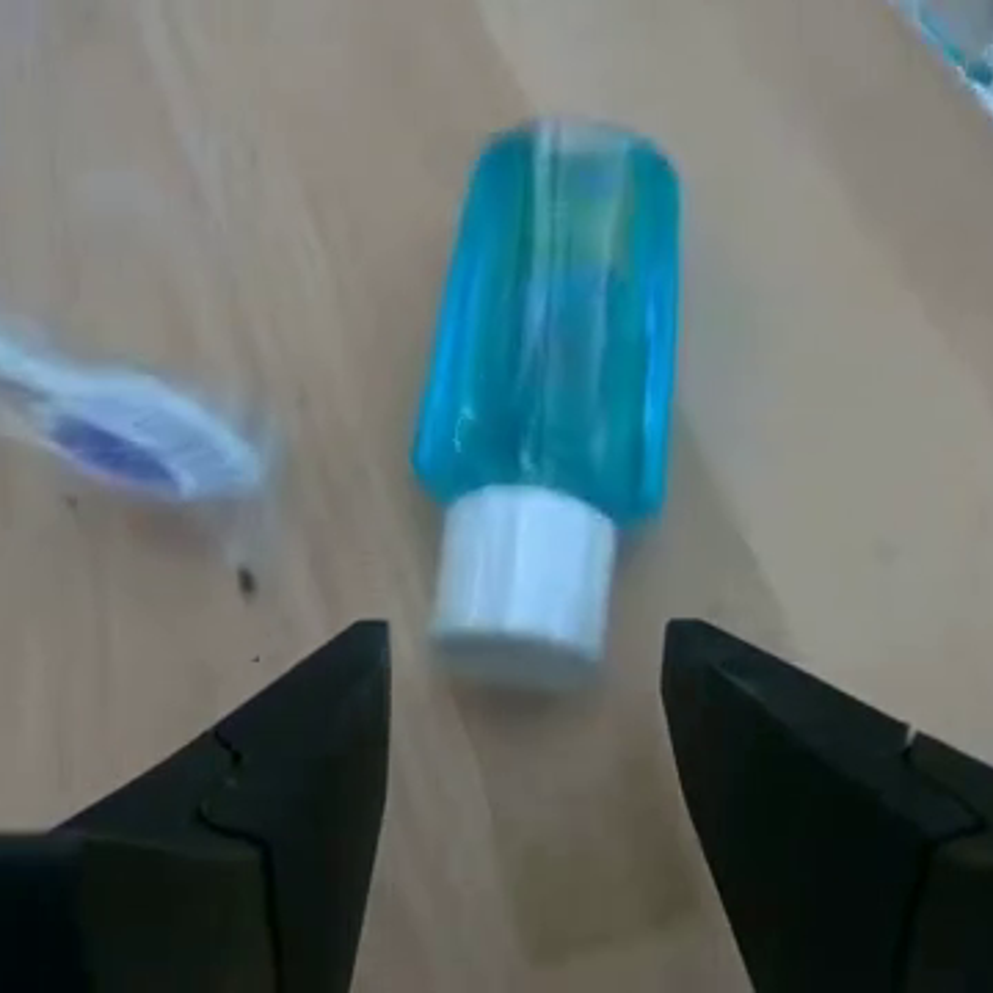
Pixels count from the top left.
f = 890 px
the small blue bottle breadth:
1.4 in
